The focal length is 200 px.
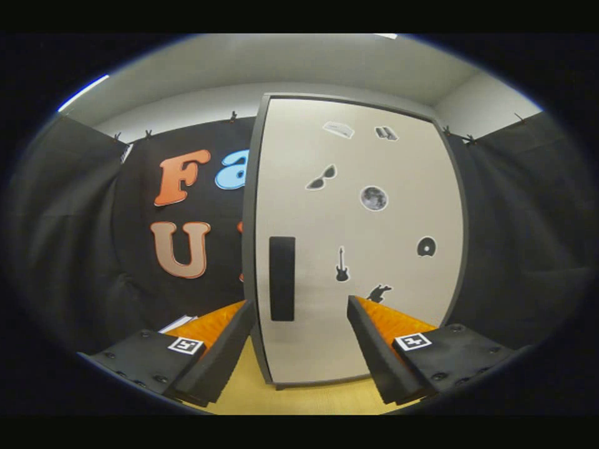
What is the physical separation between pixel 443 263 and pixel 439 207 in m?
0.12

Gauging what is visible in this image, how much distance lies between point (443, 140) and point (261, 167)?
41.1cm

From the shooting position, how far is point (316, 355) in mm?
279

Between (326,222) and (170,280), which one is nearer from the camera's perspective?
(326,222)

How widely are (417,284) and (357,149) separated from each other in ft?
0.92

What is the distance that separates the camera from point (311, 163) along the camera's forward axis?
0.30m

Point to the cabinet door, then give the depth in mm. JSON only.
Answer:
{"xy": [357, 237], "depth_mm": 291}

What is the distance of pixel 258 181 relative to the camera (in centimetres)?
28.9

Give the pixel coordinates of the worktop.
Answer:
(251, 393)

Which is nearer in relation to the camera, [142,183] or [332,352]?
[332,352]

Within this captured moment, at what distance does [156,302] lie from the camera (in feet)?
2.49

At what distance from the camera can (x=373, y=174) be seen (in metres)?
0.30

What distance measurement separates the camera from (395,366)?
5.7cm

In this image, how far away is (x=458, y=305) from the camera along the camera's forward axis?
31.27 inches

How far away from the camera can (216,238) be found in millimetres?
790

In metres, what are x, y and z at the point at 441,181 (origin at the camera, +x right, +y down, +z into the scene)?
(0.274, -0.100, 0.319)

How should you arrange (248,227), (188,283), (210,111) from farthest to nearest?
1. (210,111)
2. (188,283)
3. (248,227)

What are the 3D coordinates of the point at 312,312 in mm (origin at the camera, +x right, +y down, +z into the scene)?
(20, 149, 276)

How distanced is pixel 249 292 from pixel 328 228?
0.501 ft
